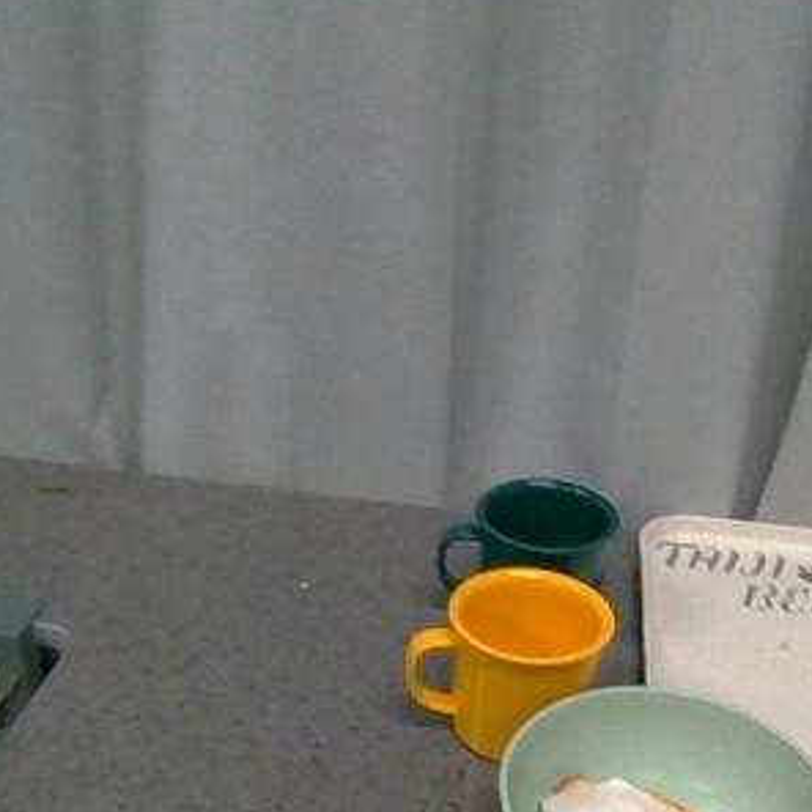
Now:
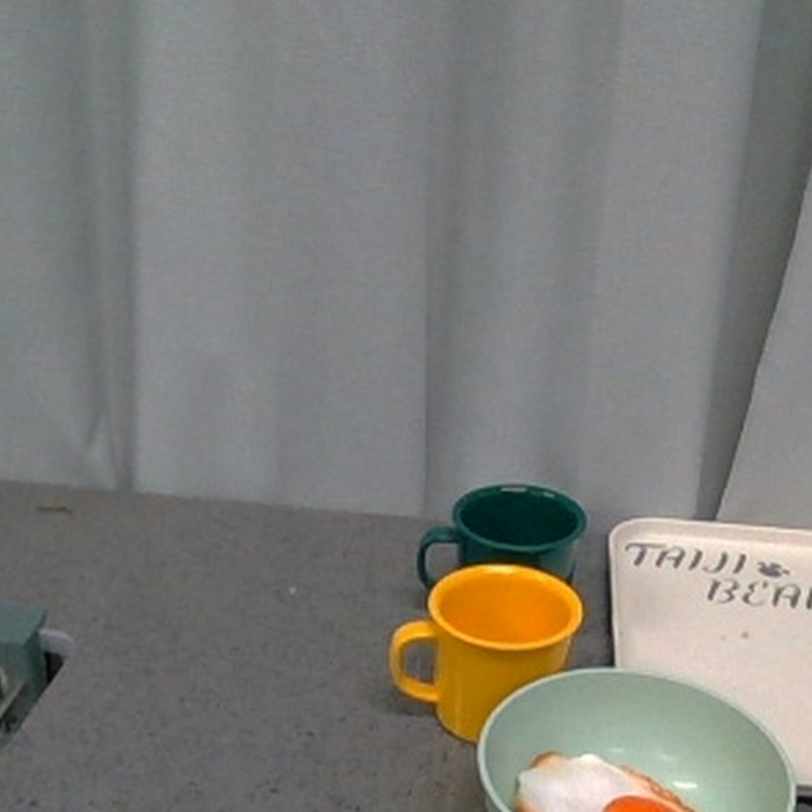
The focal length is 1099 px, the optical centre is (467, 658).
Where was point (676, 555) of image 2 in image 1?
[710, 556]
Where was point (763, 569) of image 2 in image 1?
[804, 574]
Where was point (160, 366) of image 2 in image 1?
[169, 341]
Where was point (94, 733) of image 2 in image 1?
[89, 738]
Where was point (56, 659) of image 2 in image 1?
[51, 654]
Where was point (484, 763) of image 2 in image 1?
[505, 787]
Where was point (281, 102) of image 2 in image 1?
[303, 61]
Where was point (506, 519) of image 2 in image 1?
[532, 518]
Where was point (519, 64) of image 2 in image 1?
[562, 25]
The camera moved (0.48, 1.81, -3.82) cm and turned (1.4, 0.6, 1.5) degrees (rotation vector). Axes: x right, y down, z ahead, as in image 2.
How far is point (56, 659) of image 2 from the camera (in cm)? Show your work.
In image 1: (51, 654)
Lens distortion: small
With the camera's turn undone = (51, 654) rotated by (-1.4, -0.6, -1.5) degrees = (38, 692)
Parallax in y = 692 - 659 = 33 px
Pixels from centre = 692 - 658 = 34 px
Depth = (focal length · move down - pixels from centre · move ahead) / parallax = (1099 · 1.81 - 34 · (-3.82)) / 33 = (1989.19 - (-129.88)) / 33 = 2119.07 / 33 = 64.2 cm
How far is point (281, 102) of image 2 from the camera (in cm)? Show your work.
In image 1: (303, 61)
Lens distortion: small
With the camera's turn undone = (303, 61) rotated by (-1.4, -0.6, -1.5) degrees = (278, 99)
Parallax in x = 278 - 281 = -3 px, too small to triangulate
Depth by eye ≈ 62.9 cm
